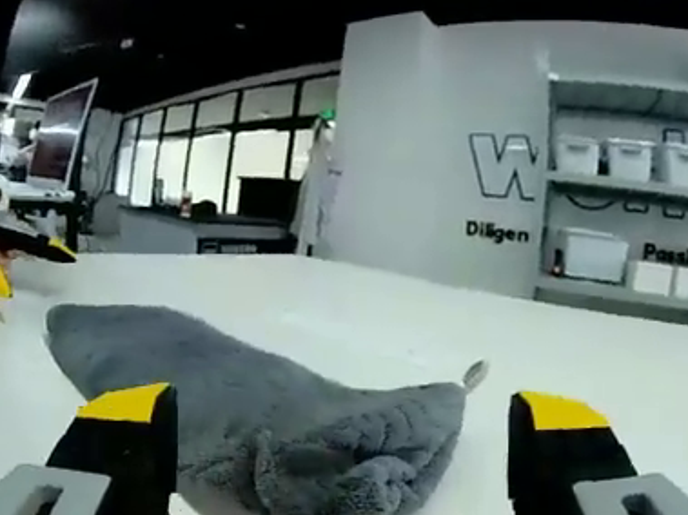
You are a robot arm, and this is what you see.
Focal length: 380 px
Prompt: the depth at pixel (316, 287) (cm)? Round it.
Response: approx. 81 cm

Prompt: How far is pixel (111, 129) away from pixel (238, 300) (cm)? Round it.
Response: approx. 637 cm

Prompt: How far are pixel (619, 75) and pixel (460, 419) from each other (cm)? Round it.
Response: approx. 289 cm

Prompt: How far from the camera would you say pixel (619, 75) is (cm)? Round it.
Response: approx. 196 cm

